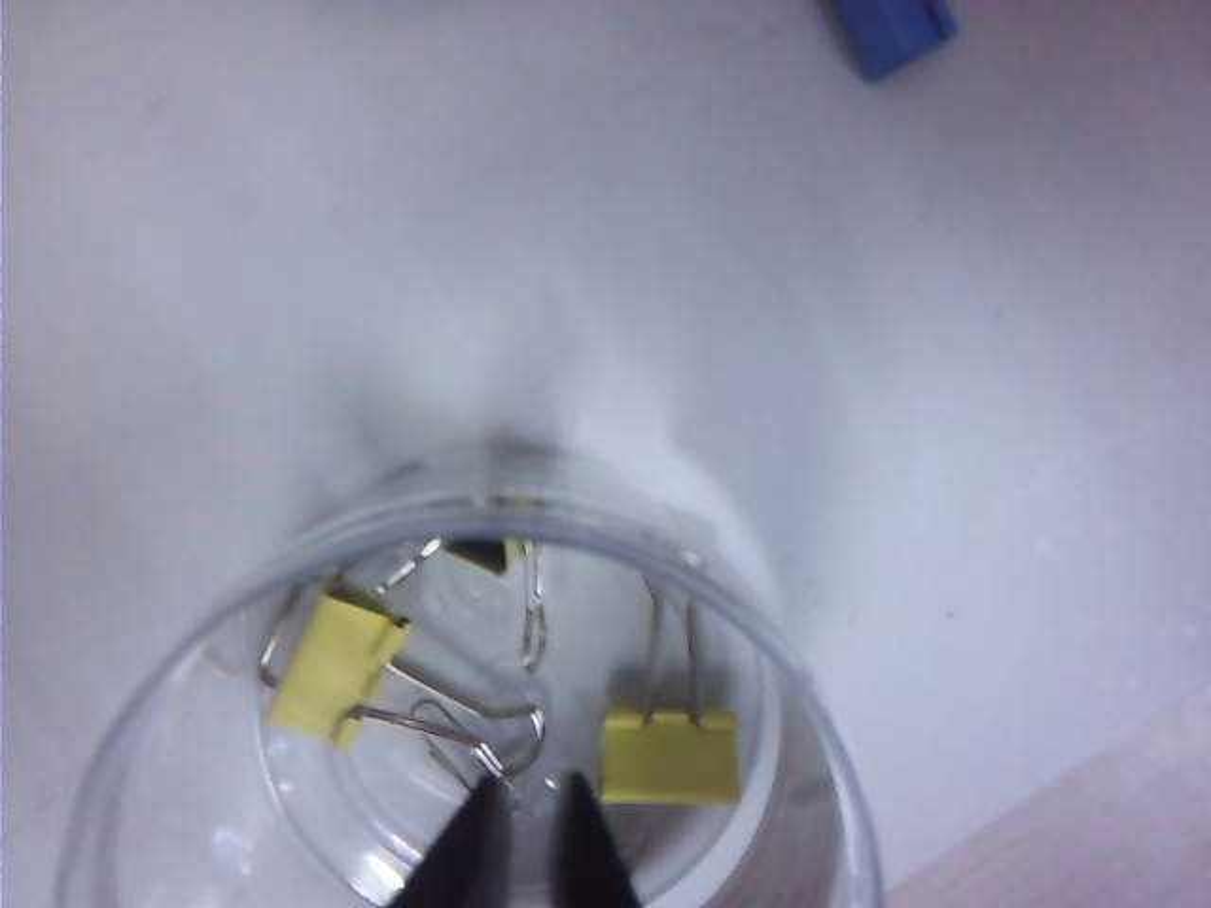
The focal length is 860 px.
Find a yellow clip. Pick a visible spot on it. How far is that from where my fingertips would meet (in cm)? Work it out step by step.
Where the fingertips would meet: at (537, 800), depth ≈ 9.5 cm
Yellow clip: at (347, 644), depth ≈ 15.4 cm
Ahead = object depth - fingertip depth = 15.4 - 9.5 = 5.9 cm
Right of the fingertips ≈ -4.0 cm
Down from the fingertips ≈ -0.4 cm
Distance = √(ahead² + right² + down²) = √(5.9² + (-4.0)² + (-0.4)²) = 7.1 cm
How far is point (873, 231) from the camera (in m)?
0.160
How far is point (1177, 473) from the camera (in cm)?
17.0
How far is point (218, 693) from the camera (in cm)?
16.2
